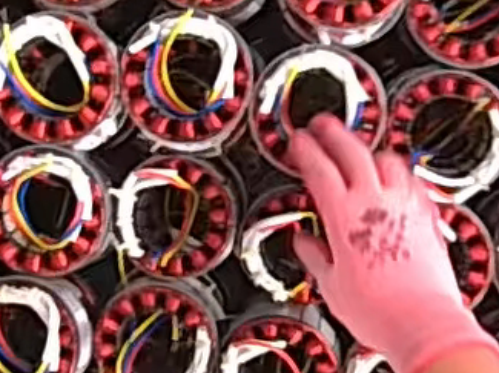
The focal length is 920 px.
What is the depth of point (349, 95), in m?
0.588
